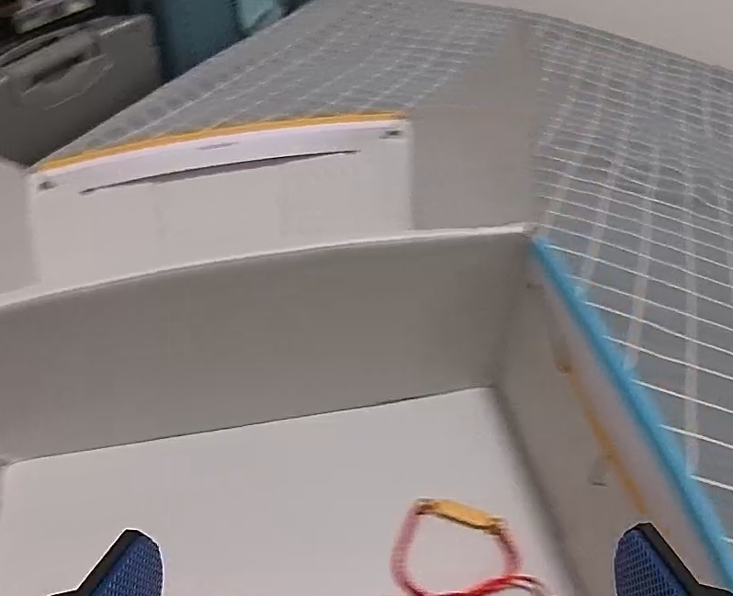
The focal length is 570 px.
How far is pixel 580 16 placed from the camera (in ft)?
3.44

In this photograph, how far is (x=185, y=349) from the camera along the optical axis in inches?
10.93

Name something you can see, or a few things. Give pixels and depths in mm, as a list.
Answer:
- gold bar charm (461, 514): 279 mm

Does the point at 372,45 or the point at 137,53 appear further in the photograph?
the point at 372,45

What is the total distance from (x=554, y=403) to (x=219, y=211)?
321mm

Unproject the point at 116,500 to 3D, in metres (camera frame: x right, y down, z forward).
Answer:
(-0.144, 0.111, 0.284)

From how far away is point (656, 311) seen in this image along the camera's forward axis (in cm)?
43.0

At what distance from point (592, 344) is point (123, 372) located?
0.23 m

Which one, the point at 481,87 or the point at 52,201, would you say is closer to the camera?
the point at 481,87

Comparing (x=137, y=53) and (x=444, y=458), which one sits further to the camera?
(x=137, y=53)

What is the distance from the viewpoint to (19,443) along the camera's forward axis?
0.947 feet

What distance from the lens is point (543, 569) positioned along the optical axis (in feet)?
0.84

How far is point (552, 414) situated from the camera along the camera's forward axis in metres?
0.27

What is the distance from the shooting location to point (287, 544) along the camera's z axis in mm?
270

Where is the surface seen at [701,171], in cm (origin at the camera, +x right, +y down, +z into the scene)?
(46.1, -19.4, 67.9)

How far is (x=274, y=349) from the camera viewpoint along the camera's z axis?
0.29 meters

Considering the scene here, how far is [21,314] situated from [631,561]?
266 mm

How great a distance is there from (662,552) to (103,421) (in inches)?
11.62
